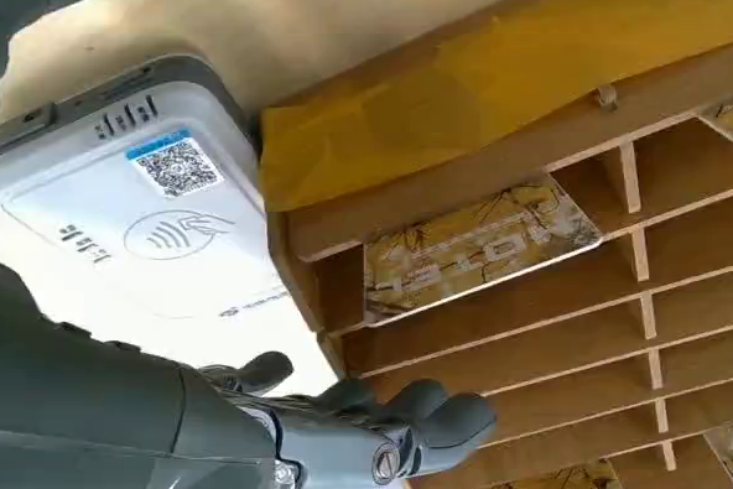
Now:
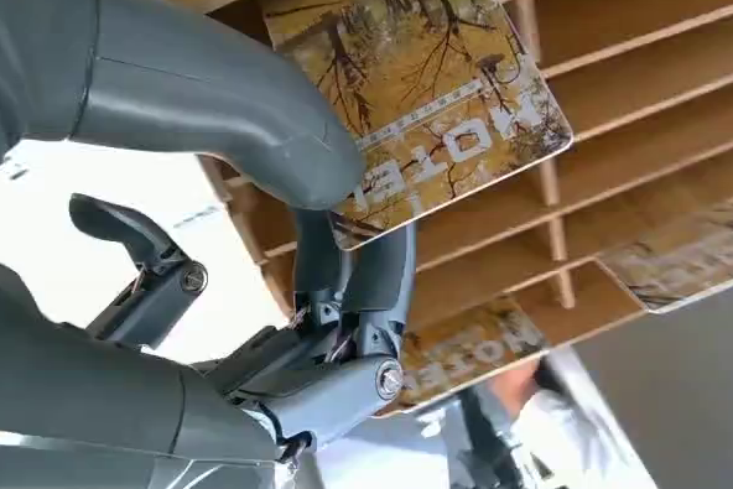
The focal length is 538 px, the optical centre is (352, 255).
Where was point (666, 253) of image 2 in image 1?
out of view
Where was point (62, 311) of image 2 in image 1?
hidden
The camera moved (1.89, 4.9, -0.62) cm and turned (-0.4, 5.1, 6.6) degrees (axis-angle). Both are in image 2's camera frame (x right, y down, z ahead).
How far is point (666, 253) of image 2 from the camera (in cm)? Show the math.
Same point in image 1: out of view, so can't triangulate
Depth ≈ 20.6 cm
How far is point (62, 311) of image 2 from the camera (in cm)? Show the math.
Same point in image 1: hidden, so can't triangulate
Depth ≈ 30.8 cm
